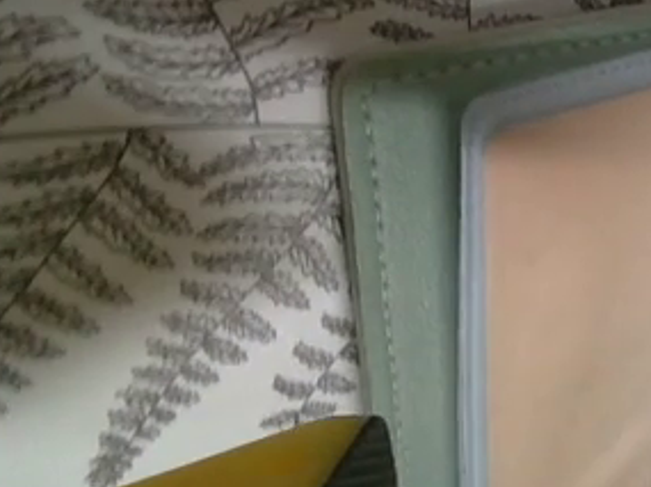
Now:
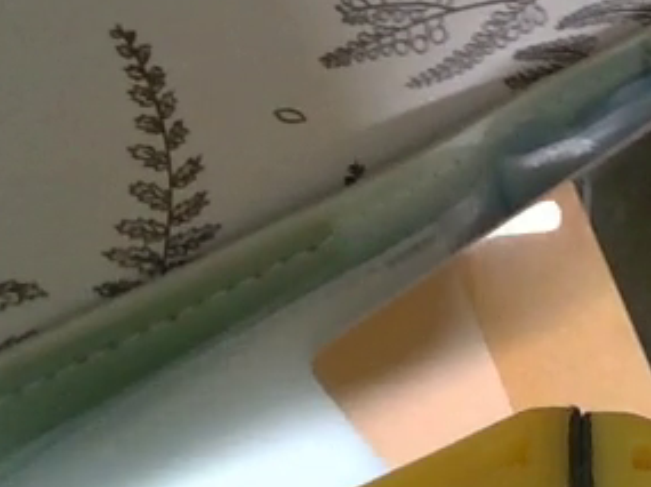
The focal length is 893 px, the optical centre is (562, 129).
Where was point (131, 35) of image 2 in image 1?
out of view
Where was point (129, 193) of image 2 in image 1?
out of view
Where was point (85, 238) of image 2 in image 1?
out of view
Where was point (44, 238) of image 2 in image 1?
out of view
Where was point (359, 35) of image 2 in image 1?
out of view
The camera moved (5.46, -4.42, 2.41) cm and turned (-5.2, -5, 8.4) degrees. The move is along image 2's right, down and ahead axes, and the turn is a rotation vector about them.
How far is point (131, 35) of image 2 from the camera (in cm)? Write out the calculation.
Same point in image 1: out of view, so can't triangulate
Depth ~ 8.0 cm
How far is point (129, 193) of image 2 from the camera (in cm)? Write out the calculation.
Same point in image 1: out of view, so can't triangulate
Depth ~ 8.6 cm
